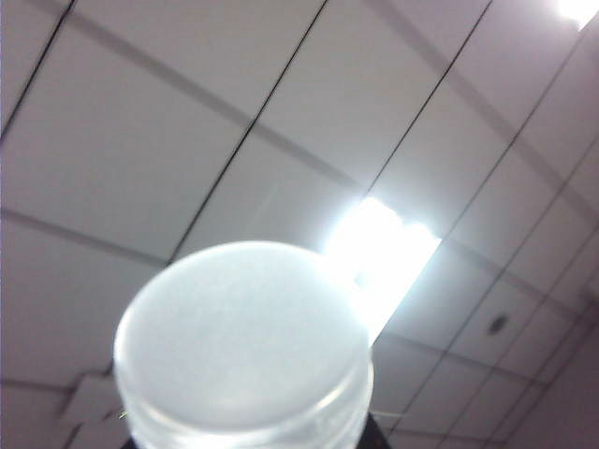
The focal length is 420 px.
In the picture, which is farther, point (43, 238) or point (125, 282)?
point (125, 282)

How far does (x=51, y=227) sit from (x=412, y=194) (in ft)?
4.570

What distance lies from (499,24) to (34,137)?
1706 millimetres

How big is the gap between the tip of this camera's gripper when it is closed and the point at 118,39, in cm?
129.3

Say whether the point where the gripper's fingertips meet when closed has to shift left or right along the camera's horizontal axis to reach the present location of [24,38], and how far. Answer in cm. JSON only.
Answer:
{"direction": "left", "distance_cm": 69.7}

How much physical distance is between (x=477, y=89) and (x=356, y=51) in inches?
24.99

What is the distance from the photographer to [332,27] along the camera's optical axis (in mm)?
1415

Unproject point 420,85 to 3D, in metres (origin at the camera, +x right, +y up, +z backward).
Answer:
(0.452, 0.537, -1.666)

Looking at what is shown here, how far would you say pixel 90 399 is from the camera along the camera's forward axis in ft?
5.194

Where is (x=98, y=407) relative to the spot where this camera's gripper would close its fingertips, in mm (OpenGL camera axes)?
(-768, -658, -1516)

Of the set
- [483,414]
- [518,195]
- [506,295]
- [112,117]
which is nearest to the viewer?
[112,117]

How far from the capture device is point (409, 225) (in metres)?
1.973

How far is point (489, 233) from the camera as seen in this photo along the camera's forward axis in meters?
2.271

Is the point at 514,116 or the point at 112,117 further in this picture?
the point at 514,116

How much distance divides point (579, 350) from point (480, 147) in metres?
2.292

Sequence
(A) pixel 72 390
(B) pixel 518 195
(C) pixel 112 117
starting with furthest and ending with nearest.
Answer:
(B) pixel 518 195, (A) pixel 72 390, (C) pixel 112 117

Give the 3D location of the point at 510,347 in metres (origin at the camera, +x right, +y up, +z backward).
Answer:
(1.379, -0.835, -2.870)

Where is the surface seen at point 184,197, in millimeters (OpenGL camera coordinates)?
(-404, 85, -1432)

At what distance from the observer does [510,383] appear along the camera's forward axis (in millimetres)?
3108

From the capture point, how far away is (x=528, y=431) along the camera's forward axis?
3427 mm

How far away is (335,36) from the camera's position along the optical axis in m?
1.431

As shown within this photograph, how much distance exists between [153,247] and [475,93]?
143.4 centimetres

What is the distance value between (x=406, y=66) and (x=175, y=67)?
0.847 m

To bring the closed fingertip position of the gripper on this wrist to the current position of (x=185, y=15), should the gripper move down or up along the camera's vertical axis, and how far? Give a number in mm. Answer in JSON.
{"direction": "up", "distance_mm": 622}

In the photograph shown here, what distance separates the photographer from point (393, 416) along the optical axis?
8.746 ft

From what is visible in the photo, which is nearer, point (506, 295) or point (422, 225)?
point (422, 225)

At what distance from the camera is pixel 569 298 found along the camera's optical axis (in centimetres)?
290.9
